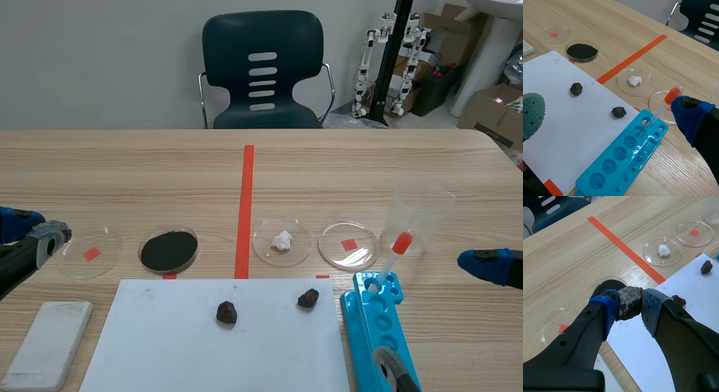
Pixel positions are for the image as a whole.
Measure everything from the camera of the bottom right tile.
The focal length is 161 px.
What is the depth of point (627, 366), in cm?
27.3
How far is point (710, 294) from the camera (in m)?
0.319
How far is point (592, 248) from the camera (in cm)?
43.0
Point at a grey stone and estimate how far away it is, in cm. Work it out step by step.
Position in the image: (630, 302)
Edge pixels: (628, 319), (630, 286)
Apparent size = √((630 - 628)² + (319 - 286)²) = 33 px
Physical size ≈ 3.0 cm
Distance from the camera = focal length × physical size / apparent size = 161 × 3.0 / 33 = 14.6 cm
